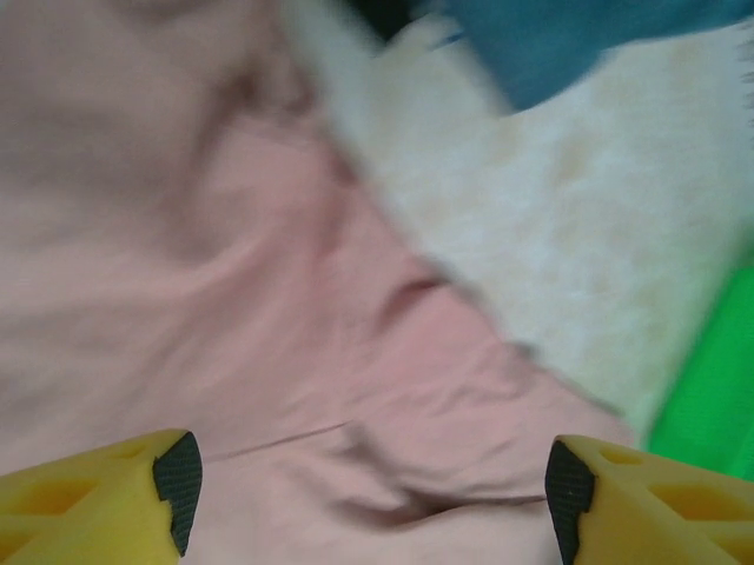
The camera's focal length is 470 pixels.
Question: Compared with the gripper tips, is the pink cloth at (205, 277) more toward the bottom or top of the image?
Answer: The pink cloth at (205, 277) is nearer the top of the image than the gripper tips.

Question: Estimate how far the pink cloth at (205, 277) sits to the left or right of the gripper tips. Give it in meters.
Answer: It's 0.075 metres left.

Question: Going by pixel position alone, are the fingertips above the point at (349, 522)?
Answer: Yes.

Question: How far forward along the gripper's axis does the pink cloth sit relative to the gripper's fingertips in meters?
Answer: 0.119 metres.

